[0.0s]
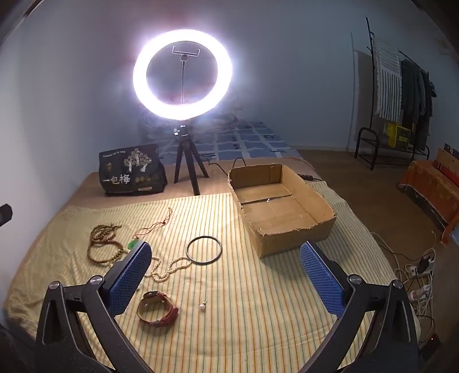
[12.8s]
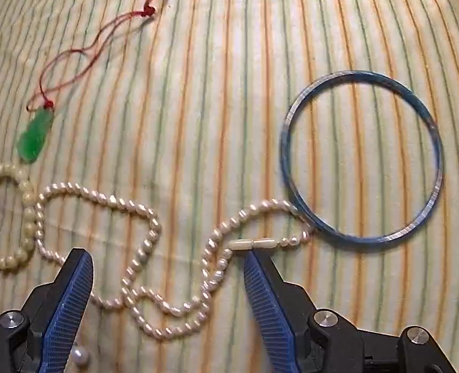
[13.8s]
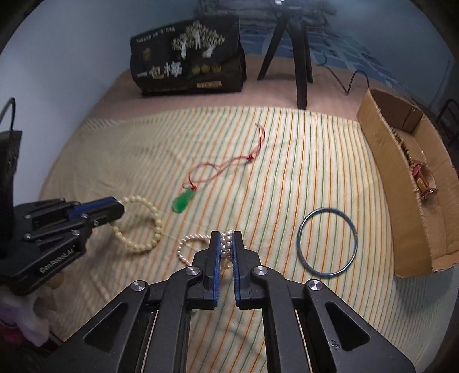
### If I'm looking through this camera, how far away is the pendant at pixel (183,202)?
Around 19.3 cm.

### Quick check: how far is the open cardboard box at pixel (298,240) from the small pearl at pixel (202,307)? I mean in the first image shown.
It's about 19.8 cm.

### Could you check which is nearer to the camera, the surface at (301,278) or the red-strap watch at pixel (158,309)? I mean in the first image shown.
The closer one is the red-strap watch at pixel (158,309).

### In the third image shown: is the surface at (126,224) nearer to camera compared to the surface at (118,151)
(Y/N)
Y

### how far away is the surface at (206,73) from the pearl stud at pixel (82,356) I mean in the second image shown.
It's about 14.1 cm.

